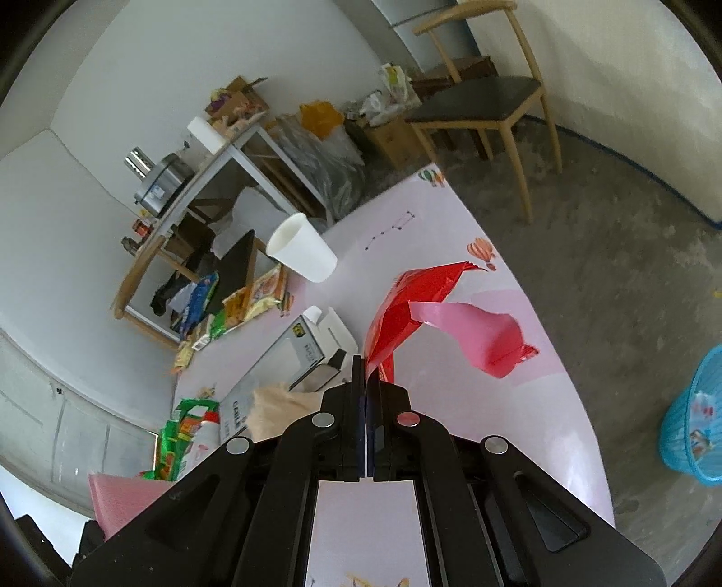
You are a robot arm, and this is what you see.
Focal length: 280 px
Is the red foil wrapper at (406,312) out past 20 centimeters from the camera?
No.

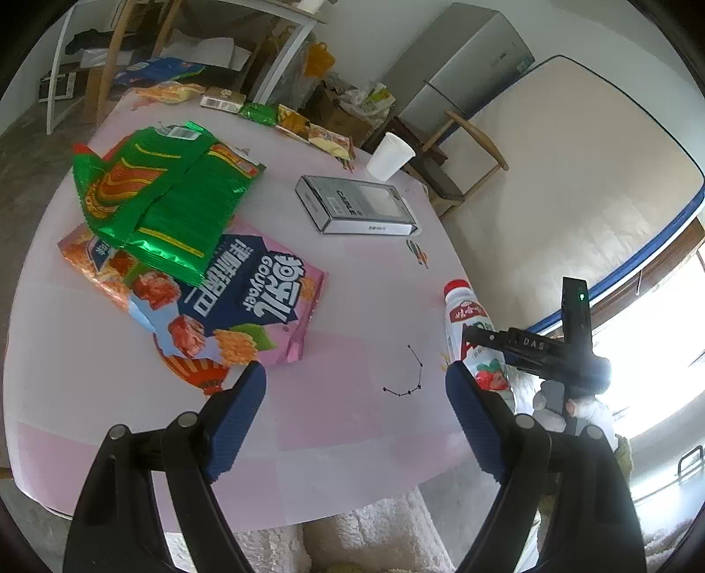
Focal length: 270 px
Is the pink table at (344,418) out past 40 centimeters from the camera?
No.

